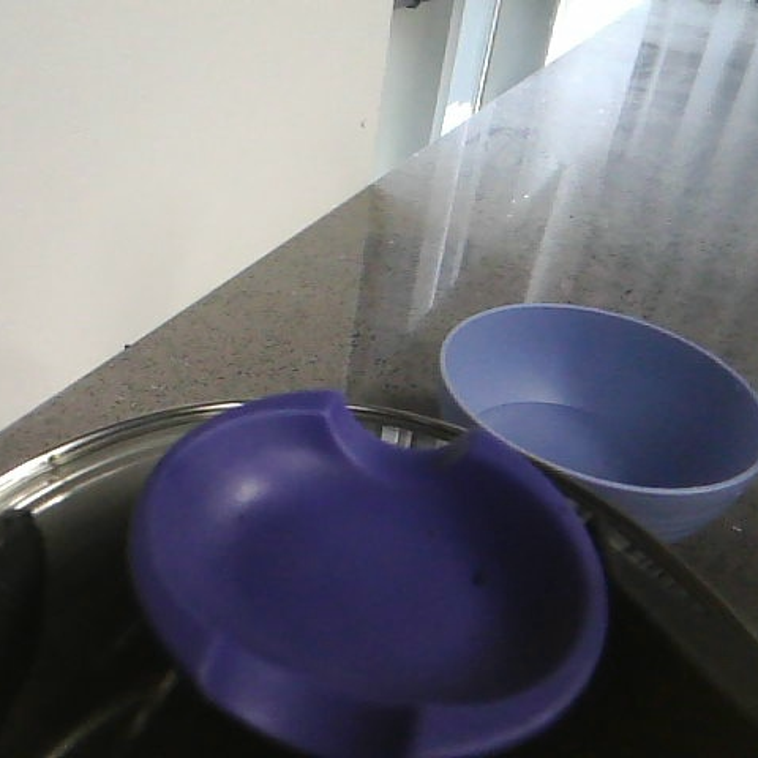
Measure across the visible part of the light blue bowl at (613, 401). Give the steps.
True span ≈ 14.6 cm
Edge pixels: (464, 321), (751, 482)
Span in pixels = √((751 − 464)² + (482 − 321)²) = 329 px
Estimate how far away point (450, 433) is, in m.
0.203
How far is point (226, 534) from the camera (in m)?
0.100
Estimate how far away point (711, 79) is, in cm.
115.1
